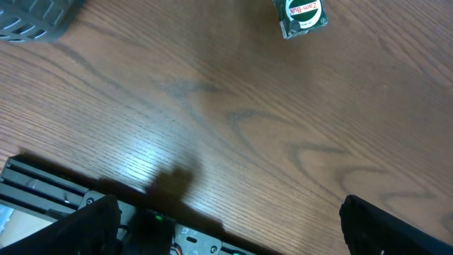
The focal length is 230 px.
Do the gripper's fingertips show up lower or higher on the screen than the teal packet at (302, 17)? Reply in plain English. The gripper's fingertips are lower in the shot.
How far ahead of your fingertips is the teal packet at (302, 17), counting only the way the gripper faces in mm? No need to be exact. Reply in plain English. Roughly 288 mm ahead of the tips.
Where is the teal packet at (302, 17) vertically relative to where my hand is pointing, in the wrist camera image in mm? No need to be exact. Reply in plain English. Move 70 mm up.
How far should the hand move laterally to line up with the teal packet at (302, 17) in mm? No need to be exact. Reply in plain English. From here, 106 mm to the right.
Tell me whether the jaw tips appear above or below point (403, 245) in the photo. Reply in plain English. In the photo, the jaw tips are above point (403, 245).
